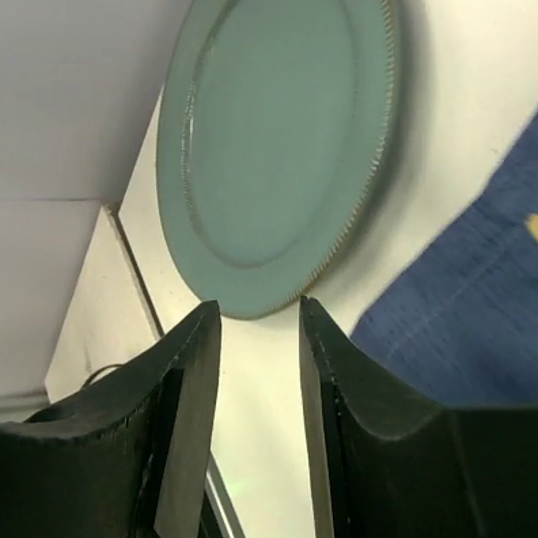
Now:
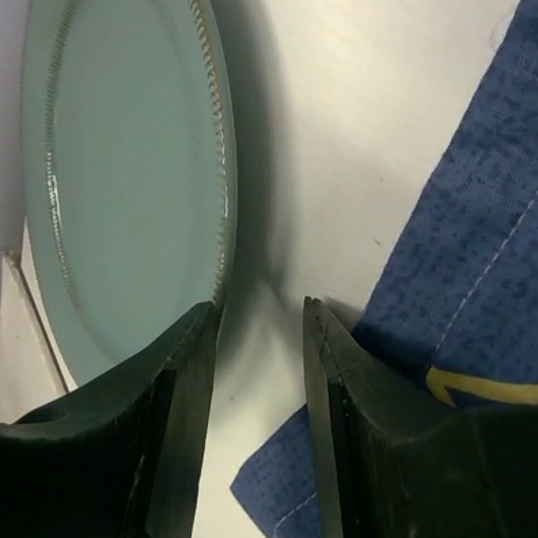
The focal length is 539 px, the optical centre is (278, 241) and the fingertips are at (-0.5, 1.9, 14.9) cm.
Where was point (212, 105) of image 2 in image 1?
[386, 64]
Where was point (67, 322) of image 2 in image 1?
[186, 241]
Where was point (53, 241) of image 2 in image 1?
[180, 175]
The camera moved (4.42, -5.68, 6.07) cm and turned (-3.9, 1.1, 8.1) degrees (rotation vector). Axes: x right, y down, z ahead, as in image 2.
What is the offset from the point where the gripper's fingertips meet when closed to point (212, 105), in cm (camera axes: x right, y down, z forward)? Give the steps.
Same point in image 1: (386, 64)
Lens distortion: small
Without the rotation = (386, 64) rotated by (3.9, -1.1, -8.1) degrees = (349, 10)
Parallax in x = 349 - 212 = 137 px
Pixels from centre = 349 - 278 = 71 px
Depth = (focal length * move right - pixels from centre * move ahead) / parallax = (539 * 4.42 - 71 * 6.07) / 137 = (2382.38 - 430.97) / 137 = 1951.41 / 137 = 14.2 cm
Right of the camera = (x - centre x) * depth / focal length = (212 - 278) * 14.2 / 539 = -1.7 cm
Down from the camera = (y - centre y) * depth / focal length = (105 - 241) * 14.2 / 539 = -3.6 cm
Offset = (right, down, depth) - fingertips = (-1.7, -3.6, 14.2) - (-0.5, 1.9, 14.9) = (-1.2, -5.5, -0.7) cm
Would closing now pinch that exact spot? no
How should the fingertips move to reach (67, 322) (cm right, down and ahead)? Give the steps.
Same point in image 1: (186, 241)
Lens distortion: small
Without the rotation = (186, 241) rotated by (3.9, -1.1, -8.1) degrees = (174, 218)
Parallax in x = 174 - 67 = 107 px
Pixels from centre = 174 - 278 = -104 px
Depth = (focal length * move right - pixels from centre * move ahead) / parallax = (539 * 4.42 - (-104) * 6.07) / 107 = (2382.38 - (-631.28)) / 107 = 3013.66 / 107 = 28.2 cm
Right of the camera = (x - centre x) * depth / focal length = (67 - 278) * 28.2 / 539 = -11.0 cm
Down from the camera = (y - centre y) * depth / focal length = (322 - 241) * 28.2 / 539 = 4.2 cm
Offset = (right, down, depth) - fingertips = (-11.0, 4.2, 28.2) - (-0.5, 1.9, 14.9) = (-10.5, 2.3, 13.3) cm
Would closing now pinch that exact spot? no
